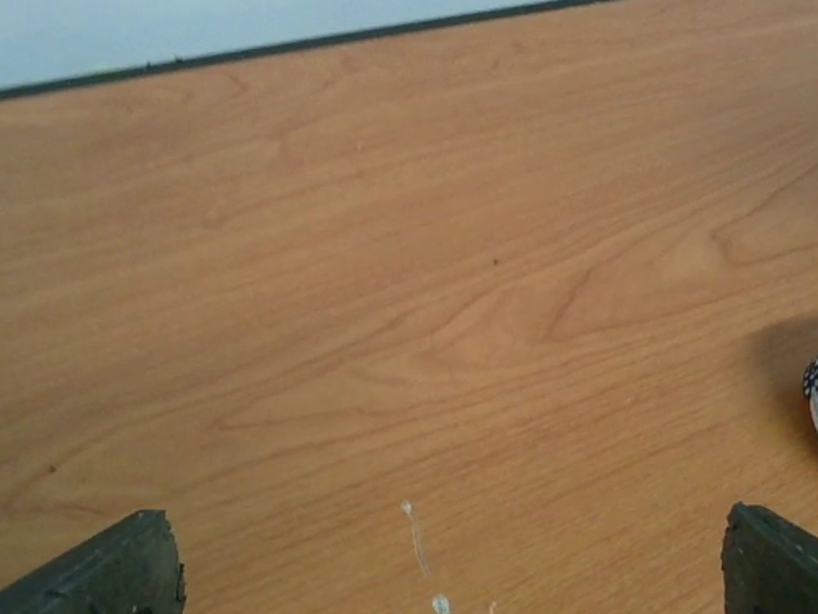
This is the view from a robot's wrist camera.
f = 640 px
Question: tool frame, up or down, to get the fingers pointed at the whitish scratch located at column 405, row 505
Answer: Down.

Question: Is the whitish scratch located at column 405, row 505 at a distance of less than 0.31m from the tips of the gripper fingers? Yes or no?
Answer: Yes.

